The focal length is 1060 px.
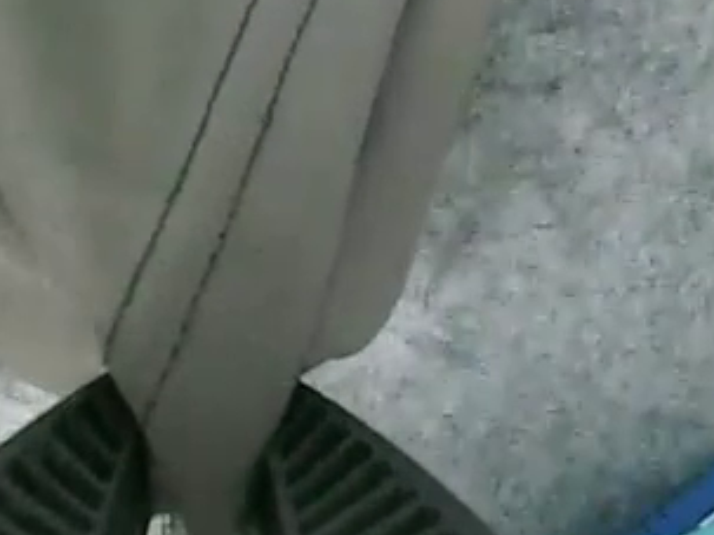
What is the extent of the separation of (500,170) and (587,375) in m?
0.046

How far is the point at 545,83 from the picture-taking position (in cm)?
18.9

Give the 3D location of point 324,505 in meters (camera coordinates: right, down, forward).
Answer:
(-0.003, 0.023, 0.107)

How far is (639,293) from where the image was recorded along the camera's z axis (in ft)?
0.679

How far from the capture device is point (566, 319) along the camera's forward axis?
8.15 inches

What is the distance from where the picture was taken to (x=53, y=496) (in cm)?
10.4

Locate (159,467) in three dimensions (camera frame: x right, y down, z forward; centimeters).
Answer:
(-2.3, 2.3, 12.5)

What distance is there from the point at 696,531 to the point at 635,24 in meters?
0.092

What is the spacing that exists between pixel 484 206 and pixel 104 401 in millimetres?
95

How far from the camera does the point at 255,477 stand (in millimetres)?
125

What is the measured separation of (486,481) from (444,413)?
0.72 inches

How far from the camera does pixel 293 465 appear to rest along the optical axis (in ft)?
0.375

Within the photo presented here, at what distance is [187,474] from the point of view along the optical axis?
0.414ft

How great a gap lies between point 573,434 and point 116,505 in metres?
0.129

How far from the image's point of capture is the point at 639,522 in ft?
0.742

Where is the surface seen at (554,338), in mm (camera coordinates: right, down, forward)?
(38, 13, 208)

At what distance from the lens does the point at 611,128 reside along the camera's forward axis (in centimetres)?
19.4
